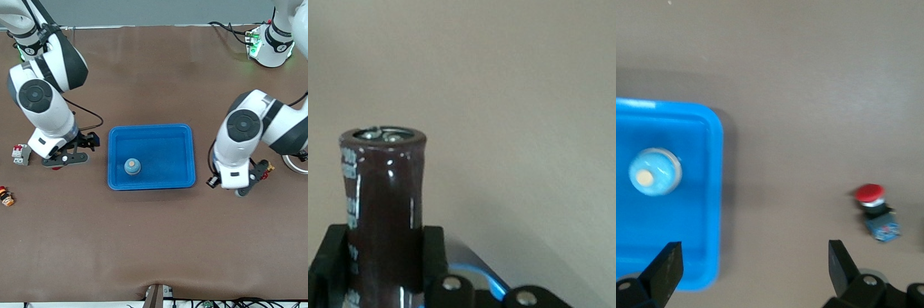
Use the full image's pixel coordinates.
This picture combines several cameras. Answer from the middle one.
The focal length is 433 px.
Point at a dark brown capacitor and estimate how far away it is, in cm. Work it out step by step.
Location: (382, 220)
Edges: (347, 223), (421, 223)
Apparent size = 421 - 347 = 74 px
Physical size: about 2.5 cm
Distance from the camera = focal length * physical size / apparent size = 433 * 2.5 / 74 = 14.6 cm
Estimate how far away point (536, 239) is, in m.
0.336
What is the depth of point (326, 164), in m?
0.337
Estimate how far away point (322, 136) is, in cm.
33.5
